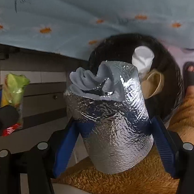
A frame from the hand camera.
[INFO] range to the silver foil bag located at (111, 120): 88 mm
[INFO] range to the surface at (20, 15): 155 mm
[INFO] range to the black slipper located at (192, 78): 645 mm
[INFO] range to the black round trash bin located at (171, 73): 308 mm
[INFO] range to the snack packet located at (13, 89): 112 mm
[INFO] range to the surface at (12, 35): 211 mm
[INFO] the surface at (69, 60) camera distance: 1056 mm
